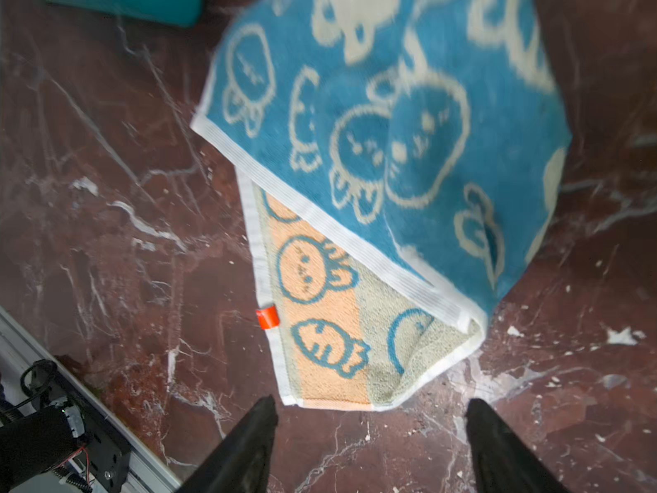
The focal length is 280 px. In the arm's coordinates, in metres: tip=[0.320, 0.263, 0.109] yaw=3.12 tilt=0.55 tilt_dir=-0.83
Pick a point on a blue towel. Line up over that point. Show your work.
Blue towel: at (417, 128)
Going straight down, the gripper lands at: (421, 321)
Error right in the picture ≈ 0.010 m
Error up in the picture ≈ 0.094 m
Picture right, in the arm's axes = (cos(yaw), sin(yaw)) = (cos(3.12), sin(3.12)) = (-1.000, 0.022)
Picture up, in the arm's axes = (-sin(yaw), cos(yaw)) = (-0.022, -1.000)
Move = error right * picture right + error up * picture up = 0.010 * (-1.000, 0.022) + 0.094 * (-0.022, -1.000) = (-0.012, -0.094) m
Target = tip + move = (0.320, 0.263) + (-0.012, -0.094) = (0.308, 0.169) m
Length of the move = sqrt((-0.012)^2 + (-0.094)^2) = 0.095 m
Lined up before moving (within 0.02 m)? 0.095 >= 0.02, so no
